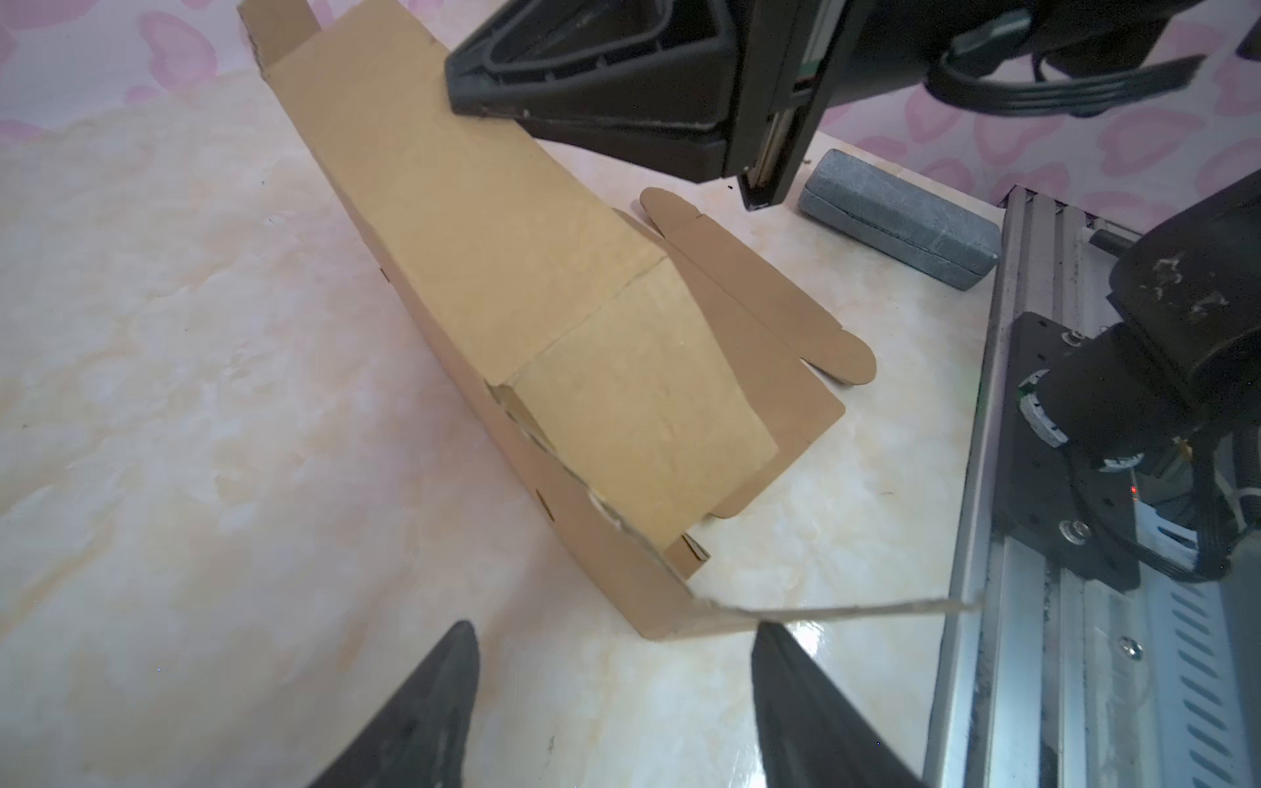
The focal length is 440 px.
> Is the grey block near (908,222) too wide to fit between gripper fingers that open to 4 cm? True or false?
True
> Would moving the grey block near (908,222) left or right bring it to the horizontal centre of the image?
left
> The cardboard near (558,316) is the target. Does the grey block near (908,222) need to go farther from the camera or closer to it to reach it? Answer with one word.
closer
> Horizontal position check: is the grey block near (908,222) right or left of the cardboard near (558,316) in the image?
right
